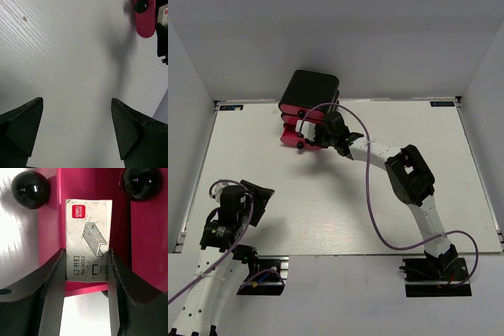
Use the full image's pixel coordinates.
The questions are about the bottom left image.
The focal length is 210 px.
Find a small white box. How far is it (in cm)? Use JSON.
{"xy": [88, 233], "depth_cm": 13.5}
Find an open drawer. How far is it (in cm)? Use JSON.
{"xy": [30, 189], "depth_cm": 15.4}
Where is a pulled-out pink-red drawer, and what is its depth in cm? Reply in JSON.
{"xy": [48, 179], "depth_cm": 16.7}
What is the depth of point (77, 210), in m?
0.134
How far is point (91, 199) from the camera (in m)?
0.226
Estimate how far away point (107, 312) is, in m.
0.046
